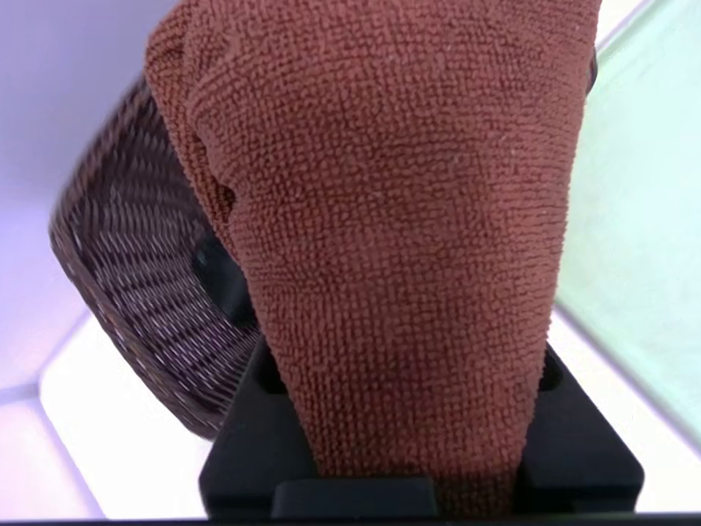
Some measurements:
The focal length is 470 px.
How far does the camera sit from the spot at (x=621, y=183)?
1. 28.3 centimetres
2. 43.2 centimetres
1
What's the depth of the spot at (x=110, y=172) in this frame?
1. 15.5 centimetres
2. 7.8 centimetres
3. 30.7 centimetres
3
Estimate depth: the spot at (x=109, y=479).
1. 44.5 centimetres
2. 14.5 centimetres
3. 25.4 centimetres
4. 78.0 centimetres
1
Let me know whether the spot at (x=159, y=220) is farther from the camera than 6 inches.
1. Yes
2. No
1
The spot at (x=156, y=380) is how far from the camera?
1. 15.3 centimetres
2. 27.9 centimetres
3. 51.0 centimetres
2
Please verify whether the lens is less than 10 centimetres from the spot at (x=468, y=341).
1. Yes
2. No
1
